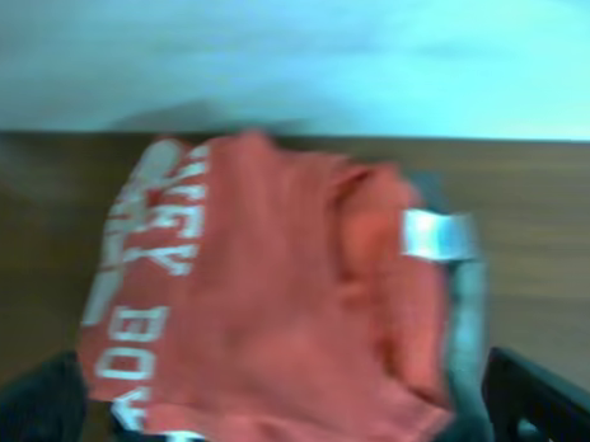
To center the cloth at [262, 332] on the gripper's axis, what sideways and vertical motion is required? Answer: left by 1.4cm, down by 9.2cm
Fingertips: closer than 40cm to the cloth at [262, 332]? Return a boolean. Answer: true
